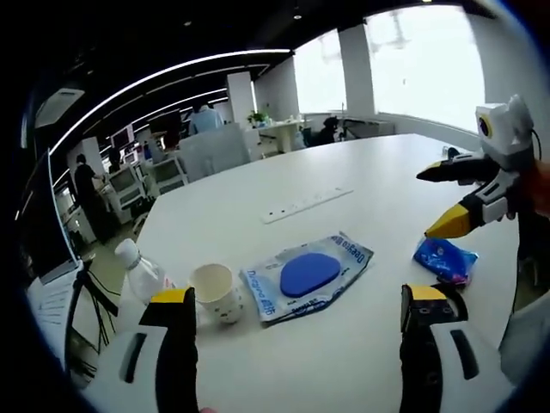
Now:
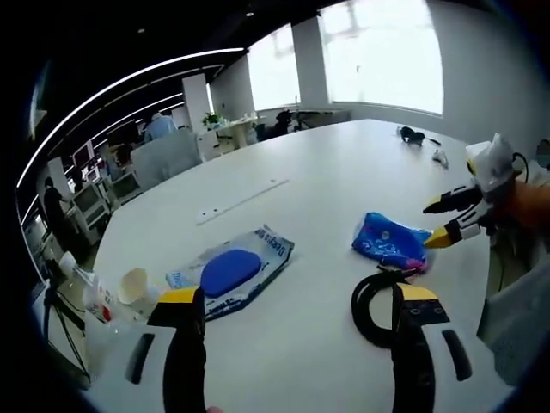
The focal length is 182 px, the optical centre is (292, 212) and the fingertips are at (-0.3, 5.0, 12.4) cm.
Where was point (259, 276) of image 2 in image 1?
[340, 280]
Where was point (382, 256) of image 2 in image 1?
[440, 270]
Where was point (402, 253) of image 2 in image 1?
[453, 268]
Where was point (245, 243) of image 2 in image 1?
[322, 247]
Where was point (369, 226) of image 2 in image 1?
[429, 241]
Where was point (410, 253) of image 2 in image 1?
[458, 269]
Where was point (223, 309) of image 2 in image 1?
[306, 308]
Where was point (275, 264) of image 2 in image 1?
[355, 270]
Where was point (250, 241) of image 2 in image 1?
[327, 246]
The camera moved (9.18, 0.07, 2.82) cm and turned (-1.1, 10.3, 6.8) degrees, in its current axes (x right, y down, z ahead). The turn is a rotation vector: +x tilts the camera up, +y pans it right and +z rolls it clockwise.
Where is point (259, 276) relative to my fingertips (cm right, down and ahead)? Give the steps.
Match in image 1: (340, 280)
Lens distortion: too large to triangulate
Depth by eye ≈ 26.2 cm
Right of the camera ≈ -5.0 cm
Down from the camera ≈ 9.8 cm
From the fingertips = (right, down, depth) − fingertips = (-5.0, 9.8, 26.2) − (-0.3, 5.0, 12.4) = (-4.7, 4.8, 13.8) cm
Between the fingers? no
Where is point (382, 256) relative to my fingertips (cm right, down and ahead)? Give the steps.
Match in image 1: (440, 270)
Lens distortion: too large to triangulate
Depth by eye ≈ 25.6 cm
Right of the camera ≈ 14.3 cm
Down from the camera ≈ 7.0 cm
From the fingertips = (right, down, depth) − fingertips = (14.3, 7.0, 25.6) − (-0.3, 5.0, 12.4) = (14.6, 2.0, 13.2) cm
Between the fingers? no
